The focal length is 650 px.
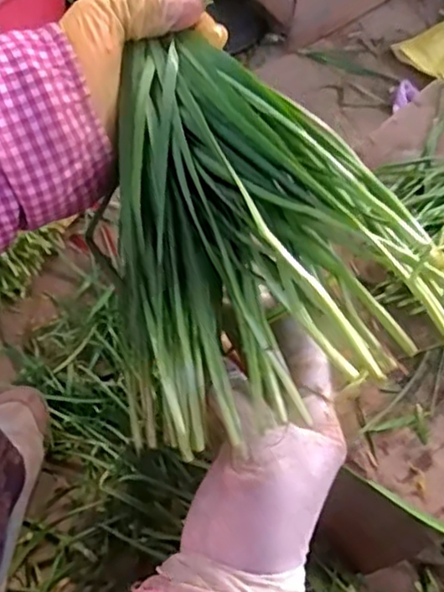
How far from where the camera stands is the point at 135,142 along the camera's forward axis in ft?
0.99

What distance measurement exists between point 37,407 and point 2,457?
0.11 m

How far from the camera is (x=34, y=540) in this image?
2.142 ft

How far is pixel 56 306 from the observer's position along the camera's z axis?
0.79m

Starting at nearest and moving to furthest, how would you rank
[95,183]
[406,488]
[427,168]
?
[95,183] < [406,488] < [427,168]

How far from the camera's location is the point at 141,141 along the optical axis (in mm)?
301

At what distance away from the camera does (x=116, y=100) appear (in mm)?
312

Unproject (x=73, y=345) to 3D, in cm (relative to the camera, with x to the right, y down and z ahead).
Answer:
(-17.5, 5.9, 75.1)

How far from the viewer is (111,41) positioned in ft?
1.01

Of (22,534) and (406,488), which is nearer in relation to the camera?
(406,488)

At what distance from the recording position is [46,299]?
79.7 centimetres

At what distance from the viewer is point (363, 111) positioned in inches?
39.85

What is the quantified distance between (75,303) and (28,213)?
49.8 cm

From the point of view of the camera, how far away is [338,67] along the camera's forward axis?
40.77 inches

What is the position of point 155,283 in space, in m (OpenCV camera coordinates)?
(-0.031, -0.006, 0.301)

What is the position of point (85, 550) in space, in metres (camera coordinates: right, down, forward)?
(-0.140, 0.261, 0.651)

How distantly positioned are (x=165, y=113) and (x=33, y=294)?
0.55m

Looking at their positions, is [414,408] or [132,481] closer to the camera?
[414,408]

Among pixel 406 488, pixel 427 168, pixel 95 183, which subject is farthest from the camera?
pixel 427 168

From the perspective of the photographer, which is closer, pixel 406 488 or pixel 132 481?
pixel 406 488

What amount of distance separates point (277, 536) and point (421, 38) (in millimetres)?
1017

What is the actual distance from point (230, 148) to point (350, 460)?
1.037 feet

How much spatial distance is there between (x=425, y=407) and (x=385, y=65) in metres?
0.69
